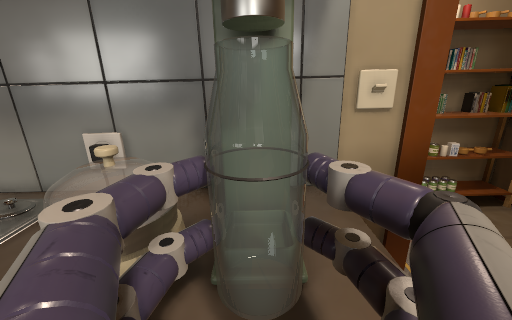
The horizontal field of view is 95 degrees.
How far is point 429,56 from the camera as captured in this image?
0.470m

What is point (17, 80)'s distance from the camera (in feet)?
1.603

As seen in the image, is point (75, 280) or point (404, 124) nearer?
point (75, 280)

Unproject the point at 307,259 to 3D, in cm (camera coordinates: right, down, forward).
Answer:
(7.2, 13.9, 32.6)

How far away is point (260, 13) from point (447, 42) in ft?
1.498

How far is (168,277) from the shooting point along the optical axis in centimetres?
15.5

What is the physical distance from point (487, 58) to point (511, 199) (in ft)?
4.195

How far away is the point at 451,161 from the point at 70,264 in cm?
300.7

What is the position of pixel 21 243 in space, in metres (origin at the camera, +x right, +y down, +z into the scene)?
(-0.378, 0.134, 0.376)

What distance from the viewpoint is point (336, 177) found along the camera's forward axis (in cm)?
14.5

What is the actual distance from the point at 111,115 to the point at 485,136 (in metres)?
3.062

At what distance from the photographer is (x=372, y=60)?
48.5 cm

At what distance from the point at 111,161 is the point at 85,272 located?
28.9 centimetres

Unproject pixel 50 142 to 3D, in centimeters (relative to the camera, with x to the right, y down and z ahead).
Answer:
(-46.5, -4.0, 52.8)

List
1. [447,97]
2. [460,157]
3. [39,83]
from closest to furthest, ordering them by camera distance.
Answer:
[39,83] < [460,157] < [447,97]

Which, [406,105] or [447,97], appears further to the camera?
[447,97]

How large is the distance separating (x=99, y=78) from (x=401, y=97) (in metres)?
0.645

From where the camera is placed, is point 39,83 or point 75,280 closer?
point 75,280

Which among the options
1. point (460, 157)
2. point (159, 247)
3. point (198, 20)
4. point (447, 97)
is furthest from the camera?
point (447, 97)

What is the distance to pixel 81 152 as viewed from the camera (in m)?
0.535

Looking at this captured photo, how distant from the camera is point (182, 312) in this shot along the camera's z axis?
253 mm

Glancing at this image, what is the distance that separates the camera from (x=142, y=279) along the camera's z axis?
0.142 m

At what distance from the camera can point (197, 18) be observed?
0.457 m
